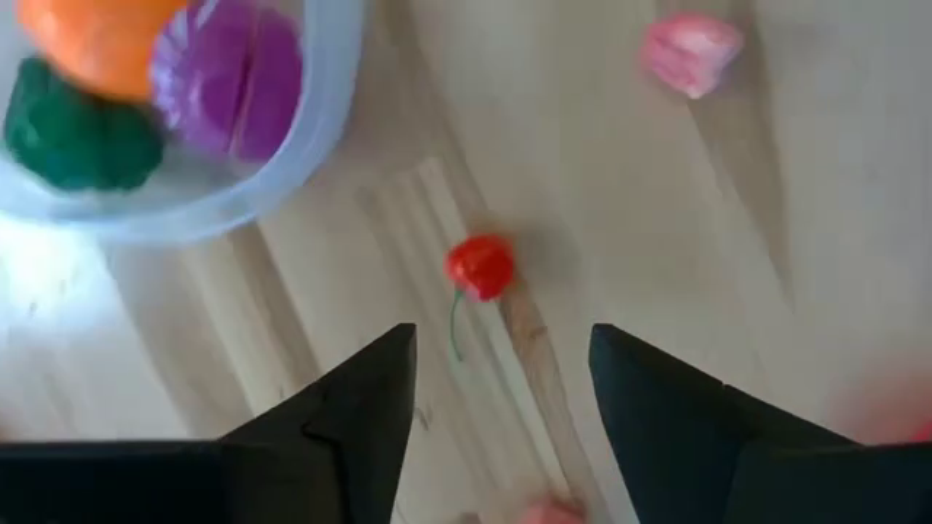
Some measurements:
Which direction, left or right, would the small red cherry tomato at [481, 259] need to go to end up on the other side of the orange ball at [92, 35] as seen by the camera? left
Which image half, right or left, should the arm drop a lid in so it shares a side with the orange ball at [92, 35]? left
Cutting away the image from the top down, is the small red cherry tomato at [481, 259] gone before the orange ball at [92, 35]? no
